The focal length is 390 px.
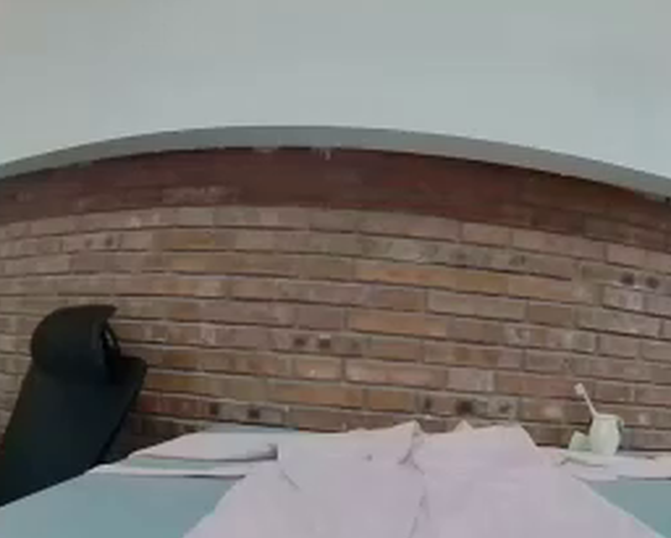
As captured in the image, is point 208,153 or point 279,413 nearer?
point 279,413

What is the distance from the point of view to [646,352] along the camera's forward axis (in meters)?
0.74

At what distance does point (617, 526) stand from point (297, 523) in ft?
1.27

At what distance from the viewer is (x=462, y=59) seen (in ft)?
2.84

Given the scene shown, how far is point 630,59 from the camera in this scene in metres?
0.77

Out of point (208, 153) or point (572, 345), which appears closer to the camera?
point (572, 345)

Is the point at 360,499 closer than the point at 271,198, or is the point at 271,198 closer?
the point at 360,499

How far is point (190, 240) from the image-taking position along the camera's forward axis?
3.594ft

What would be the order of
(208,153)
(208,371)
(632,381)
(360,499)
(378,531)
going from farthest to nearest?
(208,153) > (208,371) > (632,381) > (360,499) > (378,531)

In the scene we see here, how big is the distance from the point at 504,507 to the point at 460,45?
946 mm

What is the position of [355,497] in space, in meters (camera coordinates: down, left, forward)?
(0.263, -0.007, 0.426)

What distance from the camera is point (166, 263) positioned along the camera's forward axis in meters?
1.10

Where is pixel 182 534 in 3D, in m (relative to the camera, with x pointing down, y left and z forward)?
(0.257, 0.183, 0.377)

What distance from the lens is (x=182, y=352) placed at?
104.0cm

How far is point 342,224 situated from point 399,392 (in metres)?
0.42

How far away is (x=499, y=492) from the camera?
1.383 ft

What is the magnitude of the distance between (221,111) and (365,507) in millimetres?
900

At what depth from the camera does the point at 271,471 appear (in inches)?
20.46

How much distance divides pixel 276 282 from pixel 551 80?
2.564ft

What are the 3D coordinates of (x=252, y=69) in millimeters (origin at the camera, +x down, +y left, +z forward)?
(-464, 211, 990)

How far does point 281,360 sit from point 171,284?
360 millimetres

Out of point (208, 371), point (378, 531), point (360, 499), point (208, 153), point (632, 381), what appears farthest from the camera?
point (208, 153)

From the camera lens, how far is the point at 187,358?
1.03 meters
